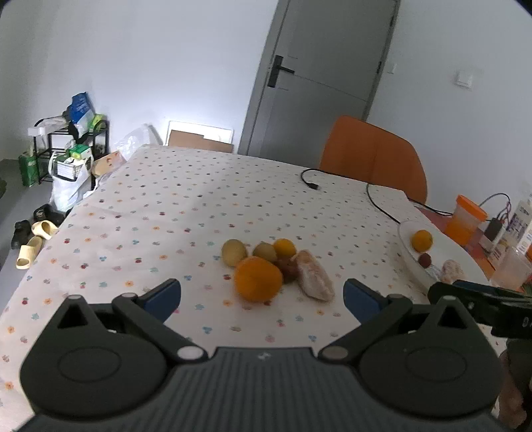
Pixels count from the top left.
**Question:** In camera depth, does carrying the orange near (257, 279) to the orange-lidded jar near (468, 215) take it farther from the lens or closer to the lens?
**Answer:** farther

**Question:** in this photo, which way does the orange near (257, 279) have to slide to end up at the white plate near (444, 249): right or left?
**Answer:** right

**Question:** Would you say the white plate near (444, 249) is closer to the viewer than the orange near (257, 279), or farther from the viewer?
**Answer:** farther

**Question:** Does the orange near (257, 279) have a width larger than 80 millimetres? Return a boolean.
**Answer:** False

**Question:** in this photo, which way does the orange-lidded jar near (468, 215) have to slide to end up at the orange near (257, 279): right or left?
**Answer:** left

